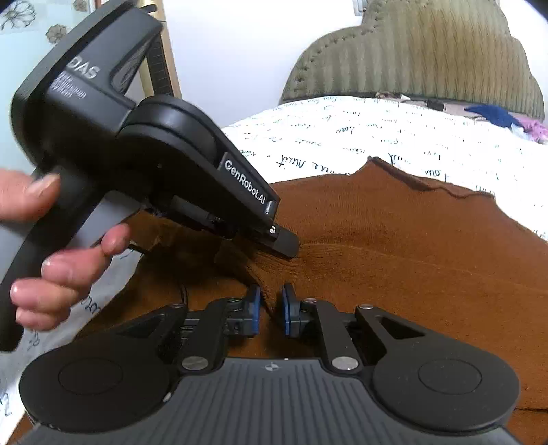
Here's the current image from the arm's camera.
Which is closest to the camera between the point at 101,47 and the point at 86,250?
The point at 101,47 sits closer.
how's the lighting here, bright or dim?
bright
Of the point at 132,124 and the headboard at pixel 428,58, which sits deeper in the scene?
Probably the headboard at pixel 428,58.
How far away from the viewer does the point at 447,196 sit? A rough figure will do.
23 centimetres from the camera.
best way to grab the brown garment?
pinch a fold of fabric and lift slowly
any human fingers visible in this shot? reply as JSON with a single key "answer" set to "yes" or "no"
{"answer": "yes"}
